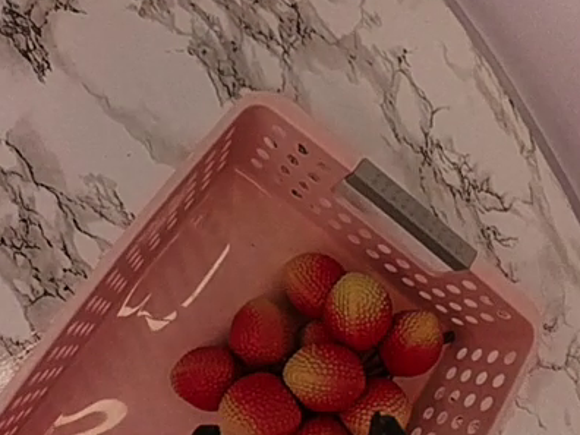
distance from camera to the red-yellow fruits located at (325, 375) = 23.0 centimeters
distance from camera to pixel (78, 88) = 29.6 centimeters
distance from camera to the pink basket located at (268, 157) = 27.9 centimeters
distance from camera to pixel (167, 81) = 31.3 centimeters
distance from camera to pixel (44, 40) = 29.6 centimeters
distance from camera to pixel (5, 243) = 26.7 centimeters
